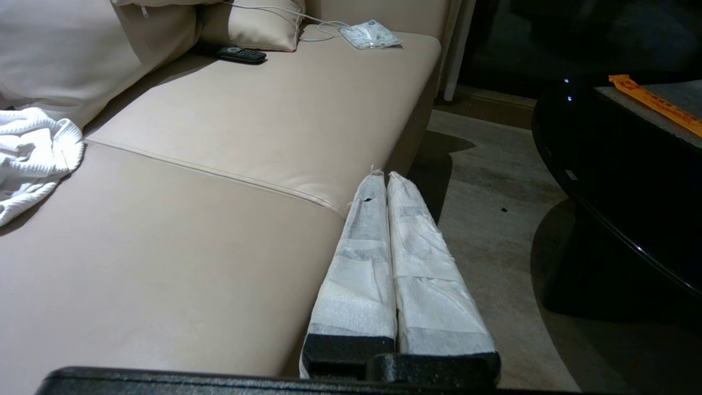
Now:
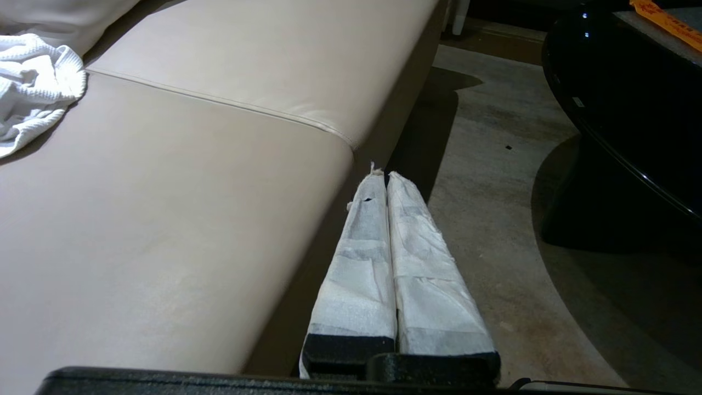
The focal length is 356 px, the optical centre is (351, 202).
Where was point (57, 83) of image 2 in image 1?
[53, 156]
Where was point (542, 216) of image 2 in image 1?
[543, 281]
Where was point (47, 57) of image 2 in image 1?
[47, 130]
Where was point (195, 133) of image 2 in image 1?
[187, 207]
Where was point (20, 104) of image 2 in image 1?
[11, 179]
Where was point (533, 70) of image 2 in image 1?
[523, 134]
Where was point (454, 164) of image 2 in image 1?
[451, 227]
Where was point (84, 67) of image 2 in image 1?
[83, 138]
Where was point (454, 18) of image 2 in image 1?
[446, 86]
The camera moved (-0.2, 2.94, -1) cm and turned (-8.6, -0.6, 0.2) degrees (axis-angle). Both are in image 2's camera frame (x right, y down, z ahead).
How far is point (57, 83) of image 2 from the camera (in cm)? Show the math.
Same point in image 1: (53, 156)
Lens distortion: small
Without the rotation = (53, 156) rotated by (8.6, 0.6, -0.2) degrees = (50, 102)
Parallax in y = 102 - 83 = 19 px
Pixels from centre = 102 - 202 = -100 px
Depth = (focal length * move down - pixels from centre * move ahead) / parallax = (356 * 2.94 - (-100) * (-1)) / 19 = (1046.64 - 100) / 19 = 946.64 / 19 = 49.8 cm
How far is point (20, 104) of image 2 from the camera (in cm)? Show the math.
Same point in image 1: (11, 179)
Lens distortion: small
Without the rotation = (11, 179) rotated by (8.6, 0.6, -0.2) degrees = (11, 126)
Parallax in y = 126 - 104 = 22 px
Pixels from centre = 126 - 202 = -76 px
Depth = (focal length * move down - pixels from centre * move ahead) / parallax = (356 * 2.94 - (-76) * (-1)) / 22 = (1046.64 - 76) / 22 = 970.64 / 22 = 44.1 cm
